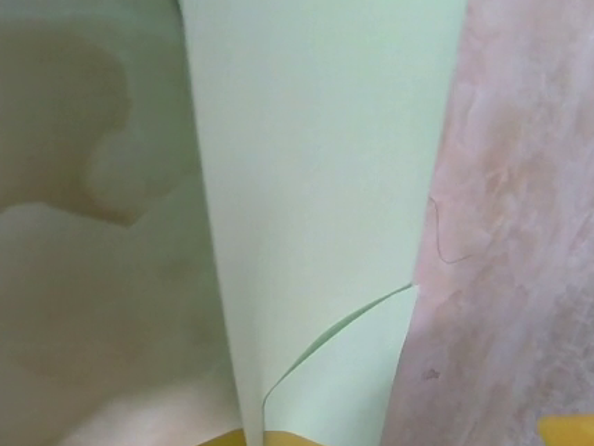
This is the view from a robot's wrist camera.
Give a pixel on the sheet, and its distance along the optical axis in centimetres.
[324, 129], 11.3 cm
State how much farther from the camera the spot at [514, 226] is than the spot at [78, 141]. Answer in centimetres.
13.0
